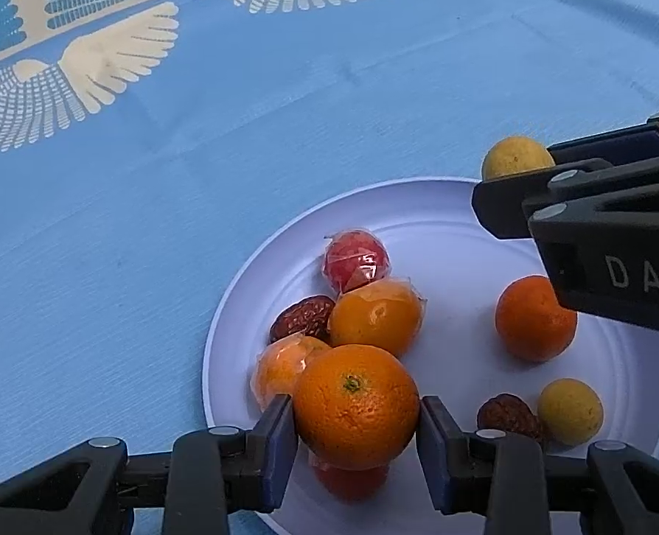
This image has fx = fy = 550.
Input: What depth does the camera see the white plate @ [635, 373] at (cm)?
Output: roughly 21.0 centimetres
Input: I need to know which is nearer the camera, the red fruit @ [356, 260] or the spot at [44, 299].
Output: the red fruit @ [356, 260]
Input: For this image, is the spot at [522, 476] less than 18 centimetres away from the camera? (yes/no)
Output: yes
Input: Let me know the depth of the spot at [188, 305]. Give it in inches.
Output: roughly 11.1 inches
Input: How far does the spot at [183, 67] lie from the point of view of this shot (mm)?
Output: roughly 435 millimetres
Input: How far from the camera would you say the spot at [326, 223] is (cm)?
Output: roughly 28.0 centimetres
